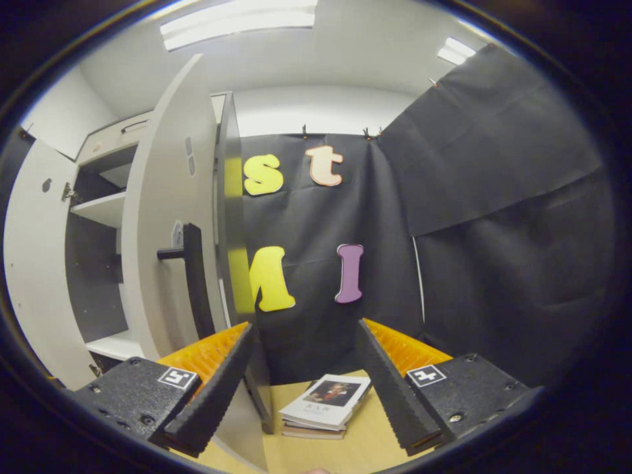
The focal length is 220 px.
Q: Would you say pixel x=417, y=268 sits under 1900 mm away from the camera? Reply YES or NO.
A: YES.
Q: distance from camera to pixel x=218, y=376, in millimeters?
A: 72 mm.
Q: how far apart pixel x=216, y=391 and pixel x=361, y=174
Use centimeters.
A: 111 cm.
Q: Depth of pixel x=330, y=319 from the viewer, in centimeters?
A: 86 cm.
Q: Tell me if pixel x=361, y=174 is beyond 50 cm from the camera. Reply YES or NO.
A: YES.
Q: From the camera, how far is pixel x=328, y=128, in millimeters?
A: 1155 mm.
